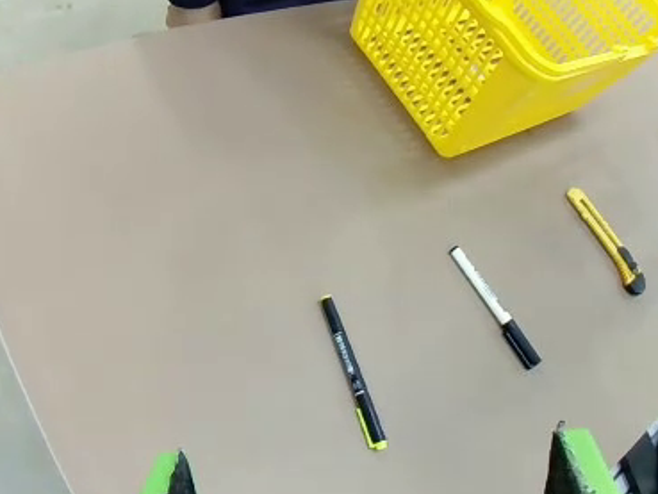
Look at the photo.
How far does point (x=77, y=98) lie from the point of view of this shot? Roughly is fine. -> About 55 centimeters
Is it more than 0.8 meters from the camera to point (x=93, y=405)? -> No
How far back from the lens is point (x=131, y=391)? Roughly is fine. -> About 45 centimeters
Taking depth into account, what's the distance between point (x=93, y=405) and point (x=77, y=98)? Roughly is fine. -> About 28 centimeters
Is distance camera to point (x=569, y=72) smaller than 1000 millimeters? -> Yes
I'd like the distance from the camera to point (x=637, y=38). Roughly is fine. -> About 71 centimeters
